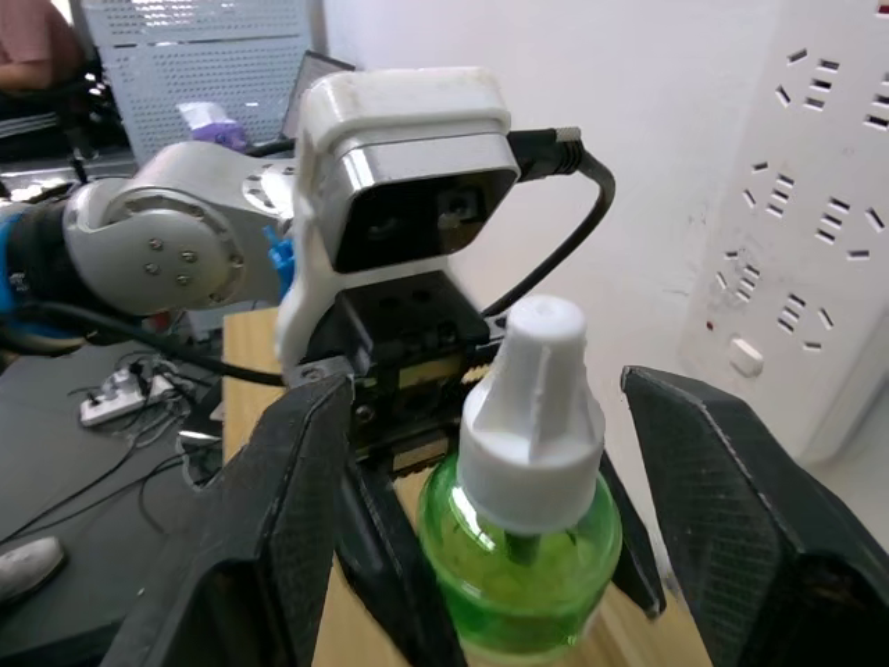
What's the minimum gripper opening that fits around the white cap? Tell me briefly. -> Approximately 2.7 centimetres.
